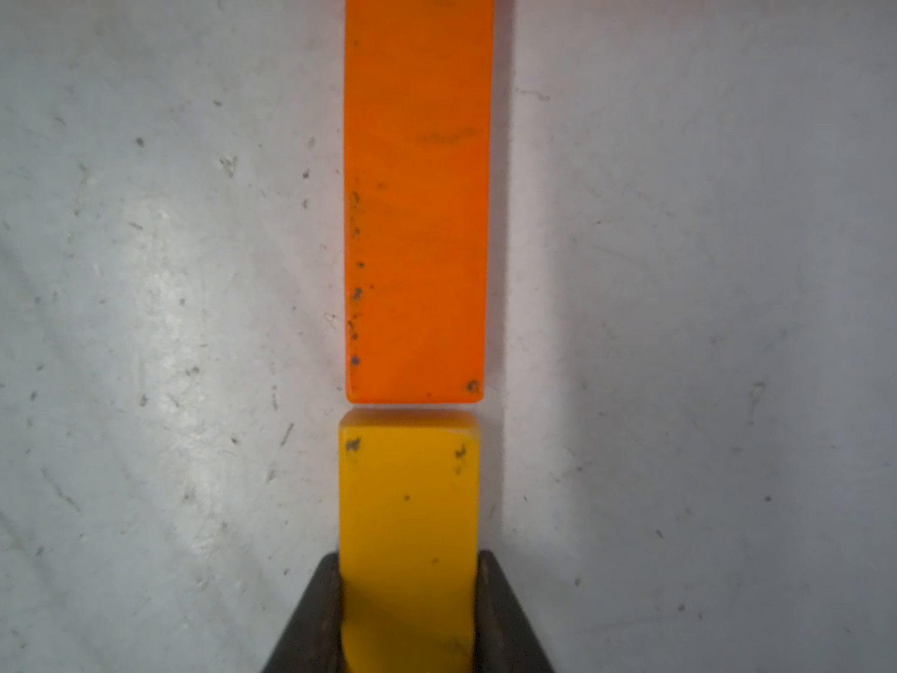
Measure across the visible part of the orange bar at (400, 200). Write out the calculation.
Actual size ≈ 2.8 cm
Edge pixels: (345, 199), (487, 202)
Apparent size = √((487 − 345)² + (202 − 199)²) = 142 px
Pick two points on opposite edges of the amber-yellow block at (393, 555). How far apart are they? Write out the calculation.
Actual size ≈ 2.8 cm
Edge pixels: (340, 555), (476, 555)
Apparent size = 476 − 340 = 136 px
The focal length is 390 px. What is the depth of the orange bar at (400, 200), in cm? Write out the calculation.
Depth = focal length × actual size ÷ apparent size = 390 × 2.8 ÷ 142 = 7.7 cm
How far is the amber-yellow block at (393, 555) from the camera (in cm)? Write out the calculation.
Depth = focal length × actual size ÷ apparent size = 390 × 2.8 ÷ 136 = 8.0 cm
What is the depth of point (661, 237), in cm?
9.4
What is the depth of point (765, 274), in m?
0.095
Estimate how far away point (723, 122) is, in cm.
9.2
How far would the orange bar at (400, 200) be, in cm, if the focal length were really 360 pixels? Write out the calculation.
Depth = focal length × actual size ÷ apparent size = 360 × 2.8 ÷ 142 = 7.1 cm
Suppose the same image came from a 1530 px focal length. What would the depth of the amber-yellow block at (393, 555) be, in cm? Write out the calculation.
Depth = focal length × actual size ÷ apparent size = 1530 × 2.8 ÷ 136 = 31.5 cm
